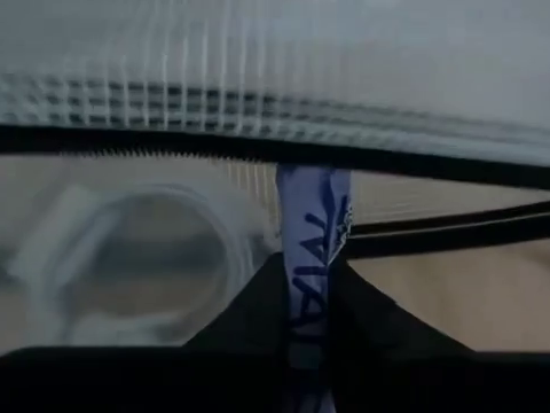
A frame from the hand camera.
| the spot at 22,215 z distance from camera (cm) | 13 |
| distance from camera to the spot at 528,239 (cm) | 17 |
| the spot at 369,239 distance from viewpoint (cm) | 16 |
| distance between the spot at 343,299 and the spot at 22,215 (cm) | 12 |
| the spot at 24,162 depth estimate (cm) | 14 |
